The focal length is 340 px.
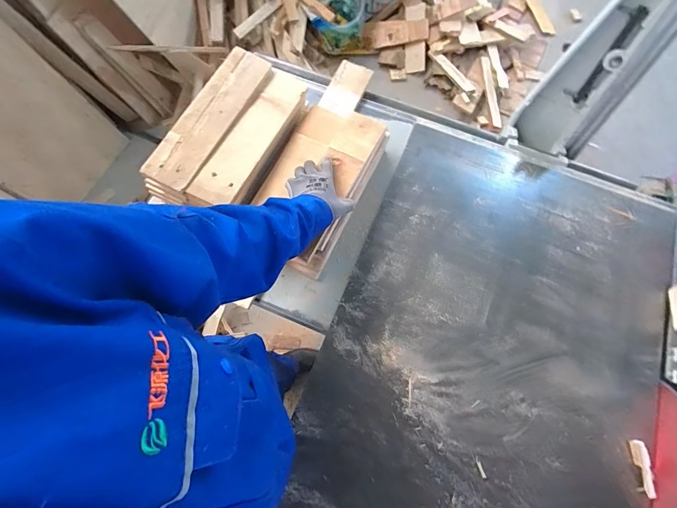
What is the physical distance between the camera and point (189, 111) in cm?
67.8

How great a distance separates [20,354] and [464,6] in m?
2.394

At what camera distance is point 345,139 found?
73.8cm

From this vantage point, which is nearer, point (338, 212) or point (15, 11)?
point (338, 212)

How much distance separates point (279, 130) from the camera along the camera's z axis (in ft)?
2.363

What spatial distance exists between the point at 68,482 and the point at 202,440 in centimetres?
8.4

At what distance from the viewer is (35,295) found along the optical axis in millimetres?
178

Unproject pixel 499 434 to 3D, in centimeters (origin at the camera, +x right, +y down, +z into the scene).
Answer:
(30.1, 33.9, 63.5)

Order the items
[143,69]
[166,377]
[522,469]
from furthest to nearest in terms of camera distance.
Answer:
[143,69], [522,469], [166,377]

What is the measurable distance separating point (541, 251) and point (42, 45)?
74.54 inches

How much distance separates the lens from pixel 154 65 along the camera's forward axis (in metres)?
1.620

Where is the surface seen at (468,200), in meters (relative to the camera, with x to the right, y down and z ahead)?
(0.307, -0.125, 0.799)

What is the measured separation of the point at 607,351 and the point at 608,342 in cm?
1.7

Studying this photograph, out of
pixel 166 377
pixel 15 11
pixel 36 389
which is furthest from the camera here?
pixel 15 11

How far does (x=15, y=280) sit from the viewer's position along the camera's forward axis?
0.171 m

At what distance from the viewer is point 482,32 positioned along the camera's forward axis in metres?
1.907

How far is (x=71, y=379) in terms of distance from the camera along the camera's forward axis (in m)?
0.182

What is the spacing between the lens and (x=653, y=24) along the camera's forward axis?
72.1cm

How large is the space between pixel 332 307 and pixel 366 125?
399 mm

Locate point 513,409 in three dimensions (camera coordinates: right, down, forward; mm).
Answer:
(337, 298, 651)

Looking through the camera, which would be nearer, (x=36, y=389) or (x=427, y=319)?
(x=36, y=389)

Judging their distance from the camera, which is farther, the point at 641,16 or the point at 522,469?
the point at 641,16

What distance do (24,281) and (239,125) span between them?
0.599 metres
